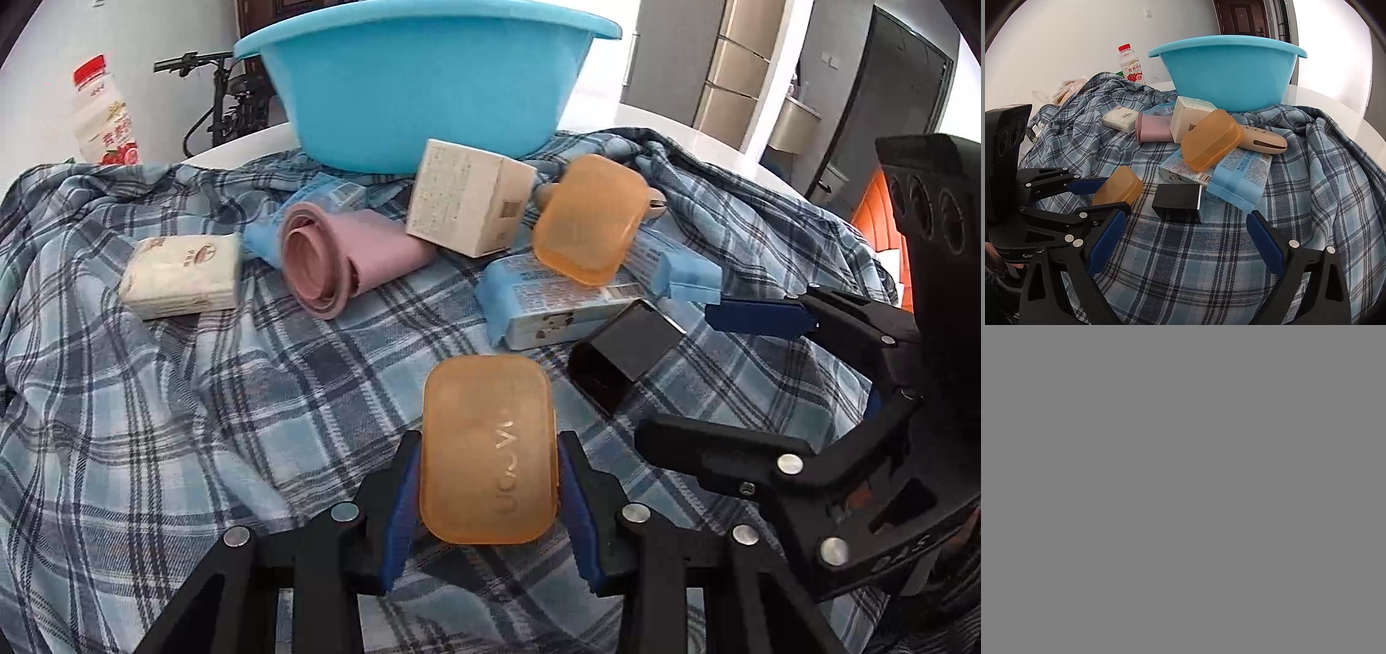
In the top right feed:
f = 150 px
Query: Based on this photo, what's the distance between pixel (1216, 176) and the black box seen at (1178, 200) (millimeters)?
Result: about 37 millimeters
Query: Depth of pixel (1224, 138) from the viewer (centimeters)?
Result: about 12.6 centimeters
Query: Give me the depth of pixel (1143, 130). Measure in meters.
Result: about 0.210 meters
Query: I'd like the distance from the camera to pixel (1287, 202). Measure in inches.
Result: about 5.0 inches
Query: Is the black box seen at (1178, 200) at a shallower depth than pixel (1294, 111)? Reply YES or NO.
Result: YES
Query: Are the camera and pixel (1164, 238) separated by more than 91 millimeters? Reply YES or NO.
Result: YES
